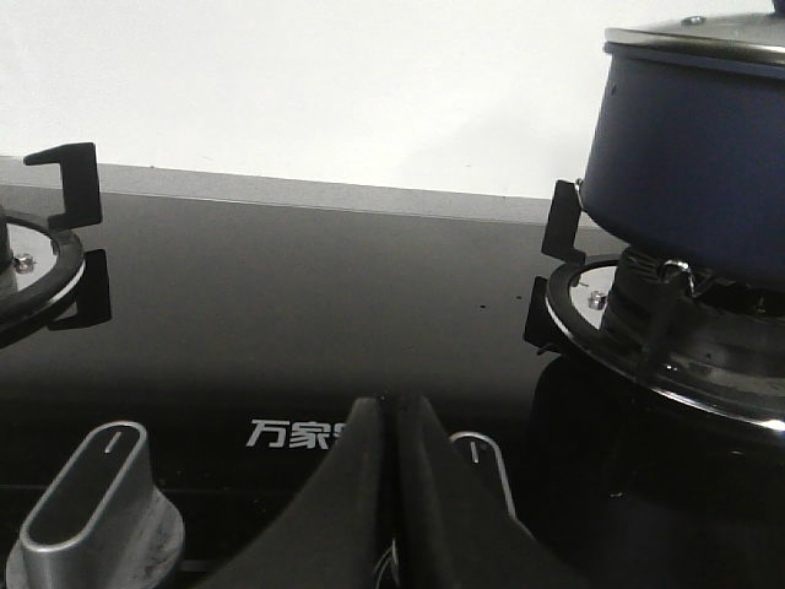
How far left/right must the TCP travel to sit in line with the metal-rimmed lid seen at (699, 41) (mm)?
Close to 121 mm right.

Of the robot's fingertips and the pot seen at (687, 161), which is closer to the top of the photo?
The pot seen at (687, 161) is nearer the top of the photo than the robot's fingertips.

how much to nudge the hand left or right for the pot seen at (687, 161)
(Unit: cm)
Looks like 12.4 cm right.

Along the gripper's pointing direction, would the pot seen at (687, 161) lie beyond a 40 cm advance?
nope

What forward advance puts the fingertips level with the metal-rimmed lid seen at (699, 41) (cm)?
Around 15.4 cm forward.

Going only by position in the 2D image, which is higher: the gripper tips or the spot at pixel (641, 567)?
The gripper tips are higher in the 2D image.

